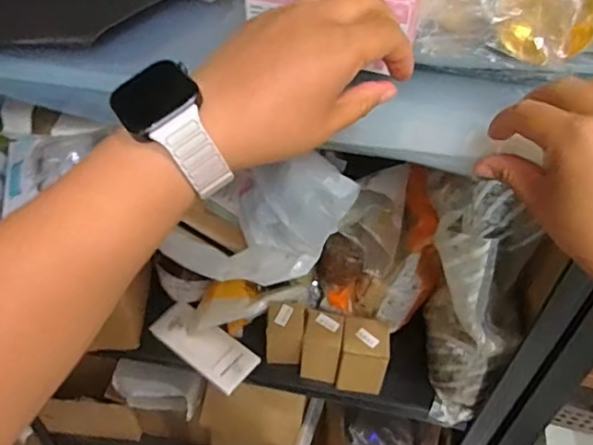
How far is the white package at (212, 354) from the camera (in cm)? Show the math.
Edges: (161, 315), (244, 380)
Real size ≈ 15.5 cm
Apparent size = √((244 − 161)² + (380 − 315)²) = 105 px
Focal length ≈ 550 px
Distance from the camera = focal length × real size / apparent size = 550 × 15.5 / 105 = 81.2 cm
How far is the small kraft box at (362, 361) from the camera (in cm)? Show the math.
Edges: (369, 319), (358, 393)
Real size ≈ 10.2 cm
Apparent size = √((369 − 358)² + (393 − 319)²) = 75 px
Distance from the camera = focal length × real size / apparent size = 550 × 10.2 / 75 = 74.8 cm
